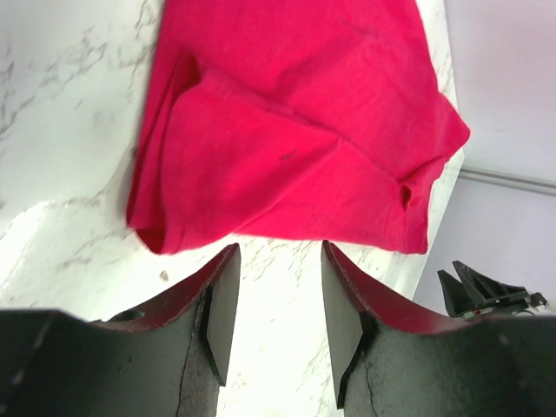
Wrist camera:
Prompt: What's the camera's distance to pixel column 60, row 175? Tell me briefly.
Response: Estimated at 0.165 meters.

Prompt: Give me the direct distance from pixel column 117, row 323 to pixel column 438, row 201. Tell me briefly.
Response: About 0.824 meters apart.

Prompt: Determine whether pixel column 117, row 323 is positioned farther from the camera than pixel column 487, row 19. Write 1 for yes and 0 for no.
Response: 0

Prompt: How much distance separates the camera from pixel column 162, row 388? Answer in a sentence.
Response: Its depth is about 0.061 meters.

Prompt: Kindly provide the distance between pixel column 162, row 388 and pixel column 225, row 25. Tell me briefly.
Response: Roughly 0.214 meters.

